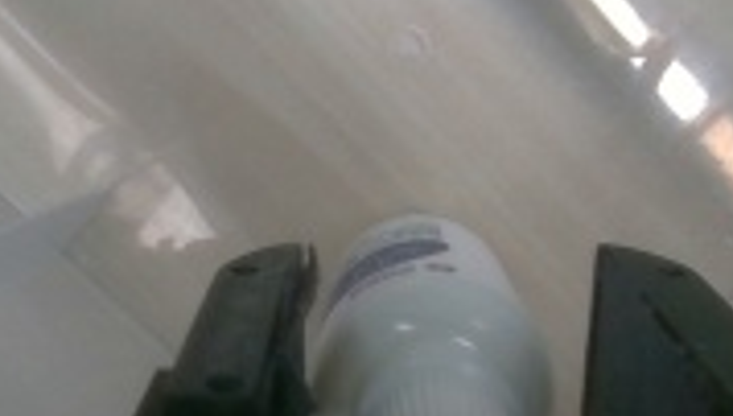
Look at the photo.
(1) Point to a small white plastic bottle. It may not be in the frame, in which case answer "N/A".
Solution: (430, 380)
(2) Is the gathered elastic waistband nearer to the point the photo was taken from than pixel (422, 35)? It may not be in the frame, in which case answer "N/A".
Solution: N/A
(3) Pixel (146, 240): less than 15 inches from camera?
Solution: Yes.
